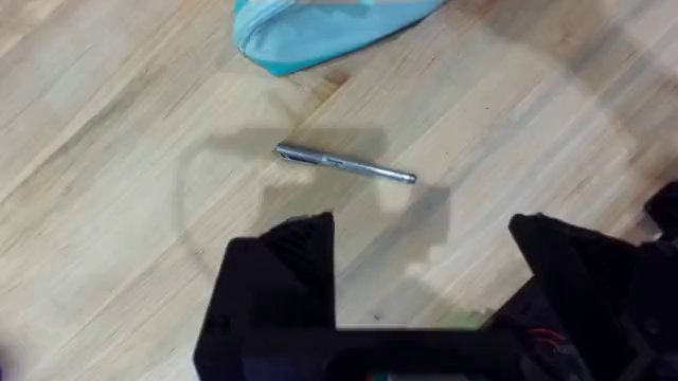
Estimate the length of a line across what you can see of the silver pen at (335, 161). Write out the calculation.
Real span ≈ 14.2 cm
Opposite edges: (275, 149), (416, 177)
Apparent span = sqrt((416 - 275)^2 + (177 - 149)^2) = 144 px
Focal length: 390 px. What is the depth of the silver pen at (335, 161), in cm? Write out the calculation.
Distance from the camera = focal length * real span / apparent span = 390 * 14.2 / 144 = 38.5 cm
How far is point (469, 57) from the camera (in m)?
0.39
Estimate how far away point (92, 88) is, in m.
0.36
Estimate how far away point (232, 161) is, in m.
0.38
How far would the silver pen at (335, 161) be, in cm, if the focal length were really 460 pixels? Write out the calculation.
Distance from the camera = focal length * real span / apparent span = 460 * 14.2 / 144 = 45.4 cm
